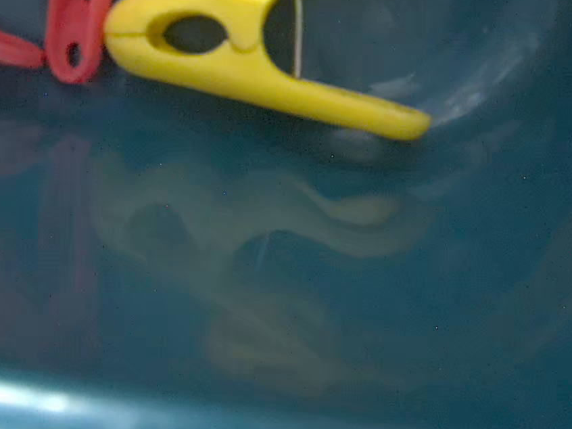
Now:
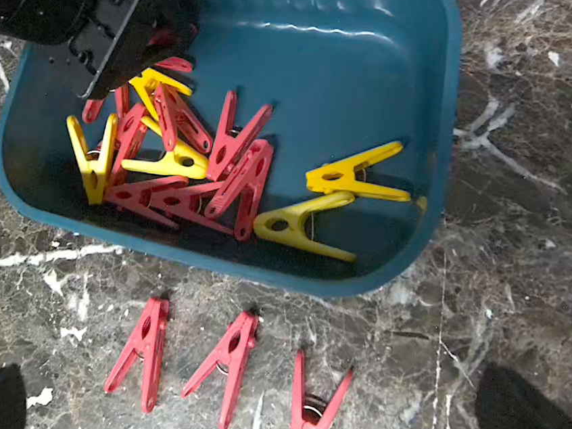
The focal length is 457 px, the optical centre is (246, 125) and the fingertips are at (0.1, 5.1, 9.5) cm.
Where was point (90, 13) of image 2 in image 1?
out of view
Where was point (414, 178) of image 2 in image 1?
out of view
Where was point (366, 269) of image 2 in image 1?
[462, 158]
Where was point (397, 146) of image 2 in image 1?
out of view
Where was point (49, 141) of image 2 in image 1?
out of view
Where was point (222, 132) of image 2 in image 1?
out of view
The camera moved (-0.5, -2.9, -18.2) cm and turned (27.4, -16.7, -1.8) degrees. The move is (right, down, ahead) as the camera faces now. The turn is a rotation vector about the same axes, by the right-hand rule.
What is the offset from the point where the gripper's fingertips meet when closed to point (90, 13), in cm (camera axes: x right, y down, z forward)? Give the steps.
Same point in image 1: out of view, so can't triangulate
Estimated depth: about 22.2 cm
Right of the camera: about -7.6 cm
Down from the camera: about -5.1 cm
Offset = (right, down, depth) - fingertips = (-7.6, -5.1, 22.2) - (0.1, 5.1, 9.5) = (-7.7, -10.2, 12.7) cm
Between the fingers? no
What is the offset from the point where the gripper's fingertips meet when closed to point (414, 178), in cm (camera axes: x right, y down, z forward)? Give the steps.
Same point in image 1: out of view, so can't triangulate
Estimated depth: about 25.1 cm
Right of the camera: about 9.2 cm
Down from the camera: about 2.7 cm
Offset = (right, down, depth) - fingertips = (9.2, 2.7, 25.1) - (0.1, 5.1, 9.5) = (9.1, -2.4, 15.6) cm
Between the fingers? no
